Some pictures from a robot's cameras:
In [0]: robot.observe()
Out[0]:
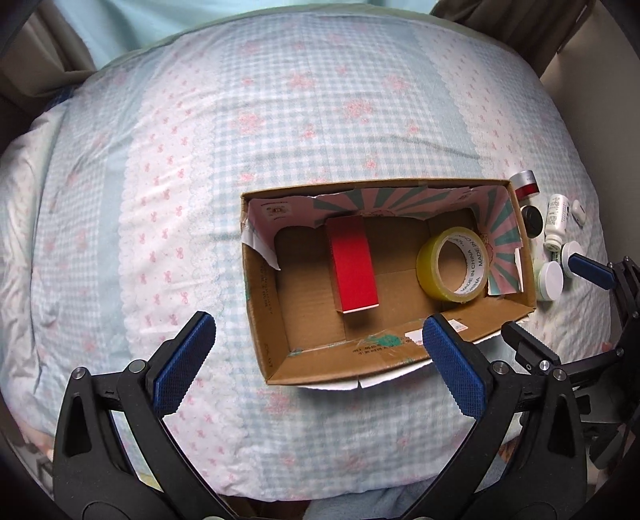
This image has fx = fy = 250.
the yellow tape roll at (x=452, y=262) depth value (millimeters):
309
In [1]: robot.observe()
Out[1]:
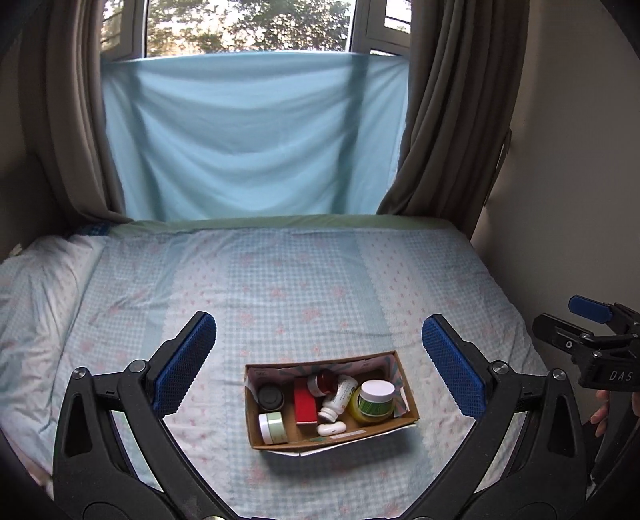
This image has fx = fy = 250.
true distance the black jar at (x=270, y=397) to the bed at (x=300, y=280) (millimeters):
357
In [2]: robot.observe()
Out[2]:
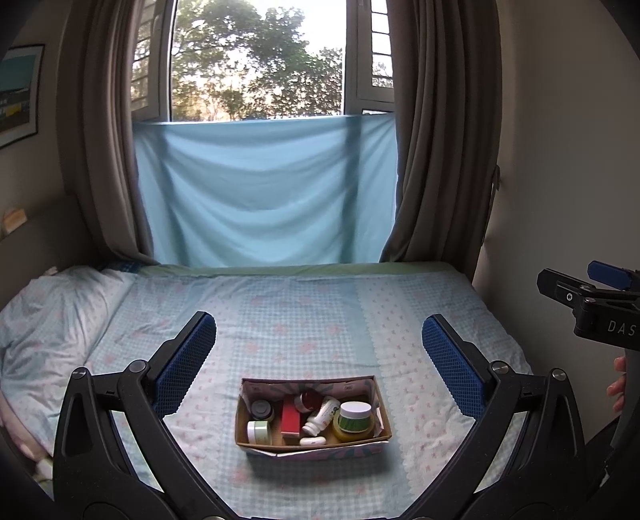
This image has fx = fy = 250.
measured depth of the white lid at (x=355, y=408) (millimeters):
448
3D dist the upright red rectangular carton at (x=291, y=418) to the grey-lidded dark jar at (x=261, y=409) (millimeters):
72
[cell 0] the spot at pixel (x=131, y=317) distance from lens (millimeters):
277
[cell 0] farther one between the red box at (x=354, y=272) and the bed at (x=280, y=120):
bed
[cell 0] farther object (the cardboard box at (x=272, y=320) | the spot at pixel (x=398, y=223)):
spot at pixel (x=398, y=223)
